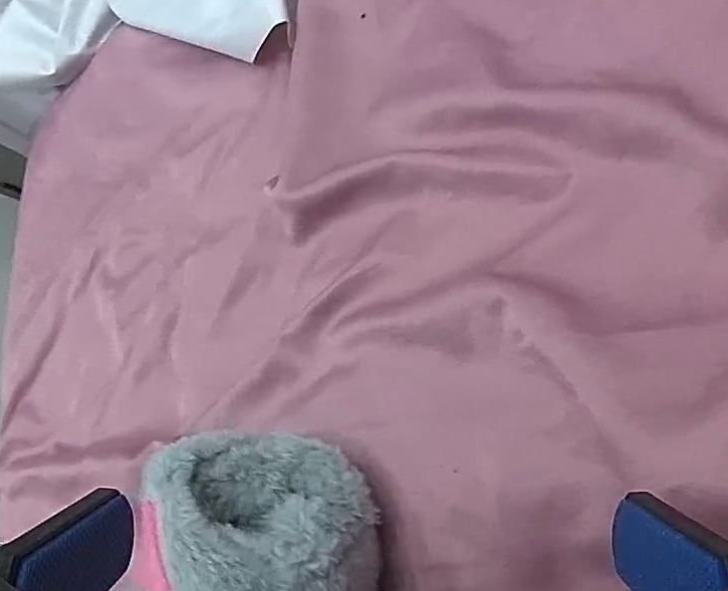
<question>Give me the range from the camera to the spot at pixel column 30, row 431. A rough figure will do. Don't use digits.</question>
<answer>forty-seven centimetres</answer>
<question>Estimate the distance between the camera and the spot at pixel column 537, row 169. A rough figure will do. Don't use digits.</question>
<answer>twenty-three centimetres</answer>
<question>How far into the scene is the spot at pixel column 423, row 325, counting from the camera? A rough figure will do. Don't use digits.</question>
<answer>twenty-five centimetres</answer>
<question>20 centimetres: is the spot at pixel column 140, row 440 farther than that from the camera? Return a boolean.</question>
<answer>true</answer>
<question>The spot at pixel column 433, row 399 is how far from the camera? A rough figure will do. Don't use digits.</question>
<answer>twenty-three centimetres</answer>
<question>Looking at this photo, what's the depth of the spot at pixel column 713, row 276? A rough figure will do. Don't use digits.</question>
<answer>seventeen centimetres</answer>
